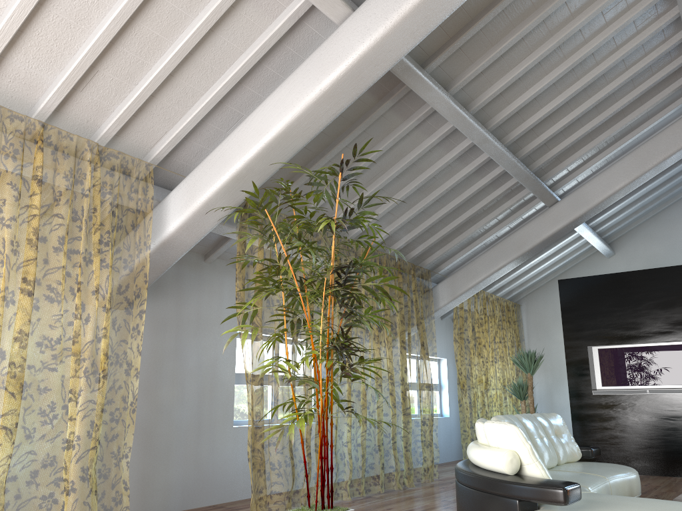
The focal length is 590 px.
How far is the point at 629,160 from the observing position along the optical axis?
6.71m

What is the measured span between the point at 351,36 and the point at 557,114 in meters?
3.21

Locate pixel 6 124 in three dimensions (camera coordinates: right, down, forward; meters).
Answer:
(-5.33, -2.08, 9.40)

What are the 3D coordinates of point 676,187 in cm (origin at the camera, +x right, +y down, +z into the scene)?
(504, -102, 888)

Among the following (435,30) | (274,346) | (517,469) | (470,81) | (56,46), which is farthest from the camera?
(470,81)

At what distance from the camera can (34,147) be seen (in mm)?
9410

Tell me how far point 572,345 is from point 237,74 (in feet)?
20.5

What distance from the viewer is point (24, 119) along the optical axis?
9.43 m

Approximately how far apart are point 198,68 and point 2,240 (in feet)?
22.4

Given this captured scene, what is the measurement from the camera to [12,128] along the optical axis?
370 inches

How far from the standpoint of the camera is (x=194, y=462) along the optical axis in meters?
5.26

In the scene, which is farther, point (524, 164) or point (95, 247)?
point (95, 247)

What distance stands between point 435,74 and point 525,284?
5948mm

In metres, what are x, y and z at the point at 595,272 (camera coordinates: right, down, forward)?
(4.22, 0.28, 9.81)

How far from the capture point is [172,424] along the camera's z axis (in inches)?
202

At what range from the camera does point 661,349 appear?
7517 millimetres

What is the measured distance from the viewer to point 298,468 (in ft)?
29.0

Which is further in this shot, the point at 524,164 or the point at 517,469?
the point at 524,164

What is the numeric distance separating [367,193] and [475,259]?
94.2 inches

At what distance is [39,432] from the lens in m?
8.47

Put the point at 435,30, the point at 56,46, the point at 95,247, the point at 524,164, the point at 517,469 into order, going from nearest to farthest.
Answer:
the point at 517,469, the point at 56,46, the point at 435,30, the point at 524,164, the point at 95,247

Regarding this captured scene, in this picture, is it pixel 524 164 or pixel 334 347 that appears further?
pixel 524 164

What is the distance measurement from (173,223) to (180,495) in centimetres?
245
